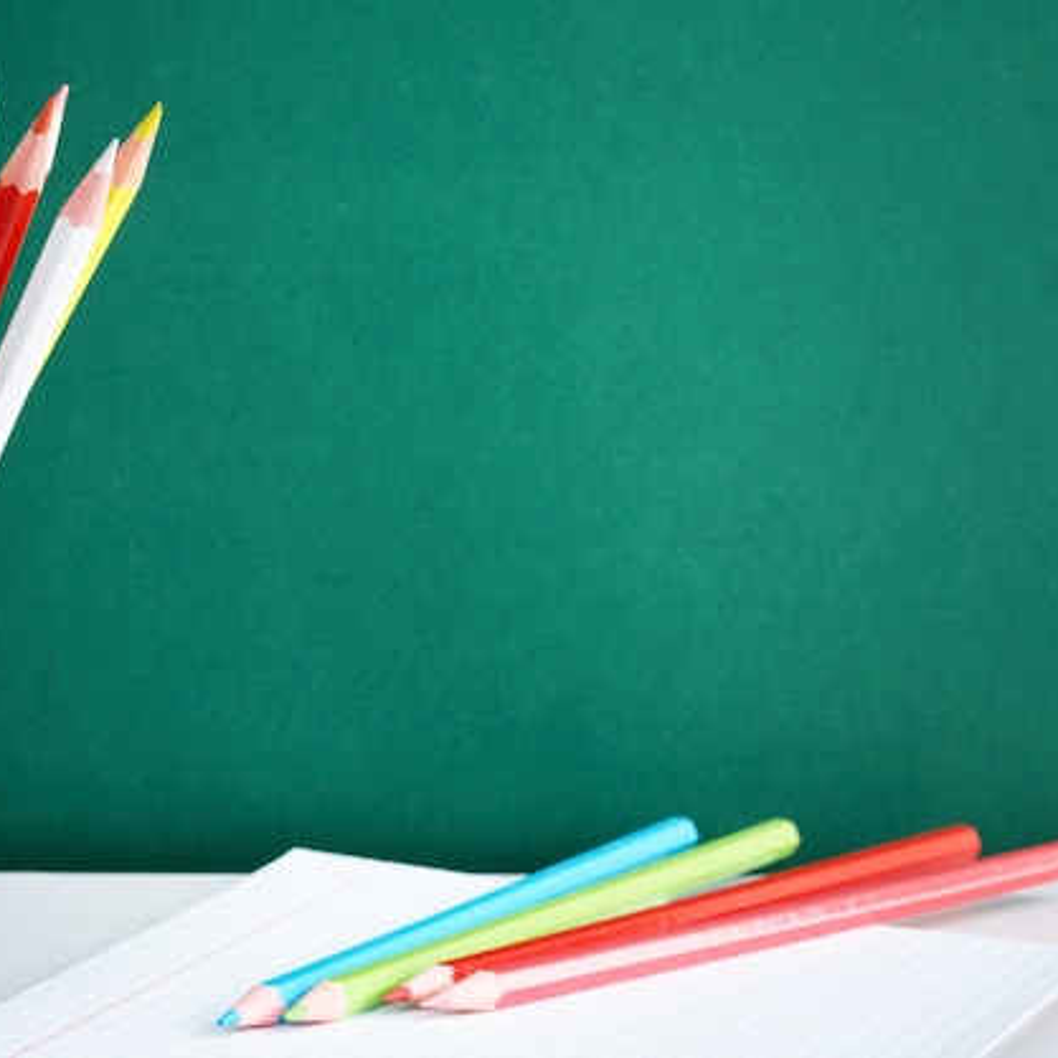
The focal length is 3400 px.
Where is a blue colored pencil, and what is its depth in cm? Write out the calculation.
Location: (468, 914)
Edge pixels: (219, 1021), (691, 823)
Size in the image = sqrt((691 - 219)^2 + (1021 - 823)^2) = 512 px
Real size: about 10.2 cm
Distance = focal length * real size / size in the image = 3400 * 10.2 / 512 = 67.7 cm
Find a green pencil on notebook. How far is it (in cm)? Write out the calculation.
Location: (559, 917)
Edge pixels: (285, 1013), (797, 830)
Size in the image = sqrt((797 - 285)^2 + (1013 - 830)^2) = 544 px
Real size: about 11.0 cm
Distance = focal length * real size / size in the image = 3400 * 11.0 / 544 = 68.8 cm
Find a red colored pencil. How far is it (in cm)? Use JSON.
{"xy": [762, 929], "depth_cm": 67.6}
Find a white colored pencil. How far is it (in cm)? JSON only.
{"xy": [6, 386], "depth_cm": 63.5}
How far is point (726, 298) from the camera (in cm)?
77.9
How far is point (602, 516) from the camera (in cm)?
78.7
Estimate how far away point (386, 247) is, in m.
0.778
